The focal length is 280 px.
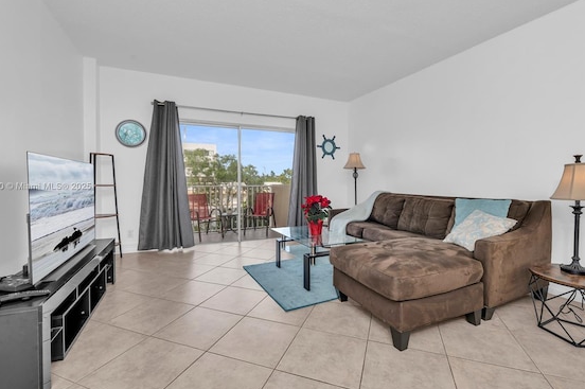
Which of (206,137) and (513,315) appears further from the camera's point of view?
(206,137)

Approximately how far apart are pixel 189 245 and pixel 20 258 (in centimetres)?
212

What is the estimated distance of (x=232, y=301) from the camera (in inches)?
94.9

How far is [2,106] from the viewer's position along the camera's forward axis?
1.84 m

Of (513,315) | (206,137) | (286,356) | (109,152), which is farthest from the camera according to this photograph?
(206,137)

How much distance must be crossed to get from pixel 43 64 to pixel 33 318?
2.27 meters

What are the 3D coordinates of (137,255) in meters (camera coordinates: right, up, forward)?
(-2.09, -0.82, 3.82)

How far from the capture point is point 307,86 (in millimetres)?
4518

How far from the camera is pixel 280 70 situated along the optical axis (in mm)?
3852

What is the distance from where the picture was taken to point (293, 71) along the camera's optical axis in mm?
3887

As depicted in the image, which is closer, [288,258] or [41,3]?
[41,3]

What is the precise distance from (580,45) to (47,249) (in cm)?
423

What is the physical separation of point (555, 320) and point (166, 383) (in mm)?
2614

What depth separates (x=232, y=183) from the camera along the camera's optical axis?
15.6 feet

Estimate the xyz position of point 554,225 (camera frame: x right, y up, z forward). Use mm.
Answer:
(2360, -274, 2512)

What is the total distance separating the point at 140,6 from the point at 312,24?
1.55 metres

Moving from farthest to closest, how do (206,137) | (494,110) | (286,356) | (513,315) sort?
(206,137), (494,110), (513,315), (286,356)

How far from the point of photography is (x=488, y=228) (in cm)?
226

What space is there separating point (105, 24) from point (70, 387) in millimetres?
3031

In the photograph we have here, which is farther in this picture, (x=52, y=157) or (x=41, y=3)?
(x=41, y=3)

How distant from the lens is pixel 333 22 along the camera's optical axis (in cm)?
266

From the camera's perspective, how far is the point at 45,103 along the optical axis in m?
2.45

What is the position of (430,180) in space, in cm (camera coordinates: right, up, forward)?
(187, 19, 377)
